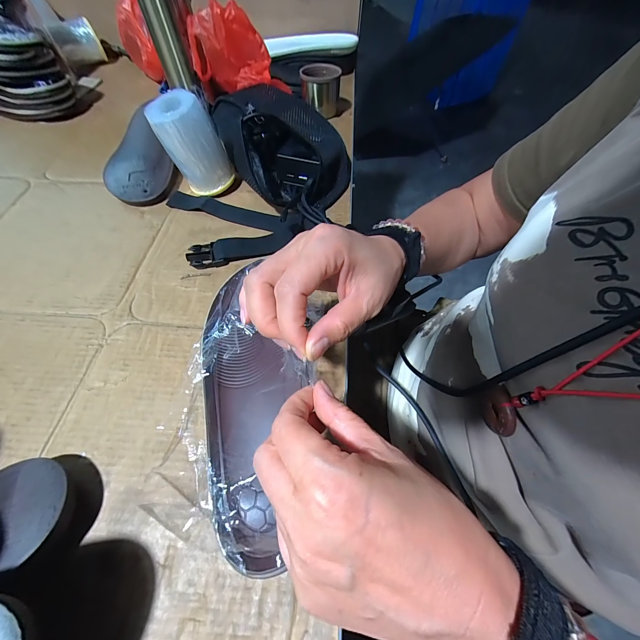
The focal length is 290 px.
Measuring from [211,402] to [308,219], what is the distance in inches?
9.68

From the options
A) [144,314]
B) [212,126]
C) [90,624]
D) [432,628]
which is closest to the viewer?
[432,628]

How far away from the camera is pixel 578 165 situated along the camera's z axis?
0.208m

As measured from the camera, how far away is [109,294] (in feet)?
1.073

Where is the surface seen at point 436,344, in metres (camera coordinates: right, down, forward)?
(0.129, 0.027, 0.315)

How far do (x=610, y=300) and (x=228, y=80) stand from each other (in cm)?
64.7

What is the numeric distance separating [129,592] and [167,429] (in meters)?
0.108

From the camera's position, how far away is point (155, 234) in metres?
0.377

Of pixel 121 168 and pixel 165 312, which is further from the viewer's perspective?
pixel 121 168

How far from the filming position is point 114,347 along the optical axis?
29.5 centimetres

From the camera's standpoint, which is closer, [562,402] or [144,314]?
[562,402]

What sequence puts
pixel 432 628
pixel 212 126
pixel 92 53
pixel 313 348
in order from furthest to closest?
pixel 92 53 → pixel 212 126 → pixel 313 348 → pixel 432 628

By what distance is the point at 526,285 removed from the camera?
19.3 cm

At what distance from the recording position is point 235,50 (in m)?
0.480

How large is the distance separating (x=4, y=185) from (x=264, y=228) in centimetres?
41.7

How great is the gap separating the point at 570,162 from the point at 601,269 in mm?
115

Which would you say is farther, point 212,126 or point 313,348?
point 212,126

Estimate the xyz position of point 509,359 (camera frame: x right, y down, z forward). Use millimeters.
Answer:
(136, 28, 205)

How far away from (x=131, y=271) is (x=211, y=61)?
1.322 ft

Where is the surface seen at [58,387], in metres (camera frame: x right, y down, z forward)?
(-0.250, 0.065, 0.272)

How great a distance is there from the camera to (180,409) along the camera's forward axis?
264mm

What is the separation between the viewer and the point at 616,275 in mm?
157

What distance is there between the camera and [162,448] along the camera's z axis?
247 mm
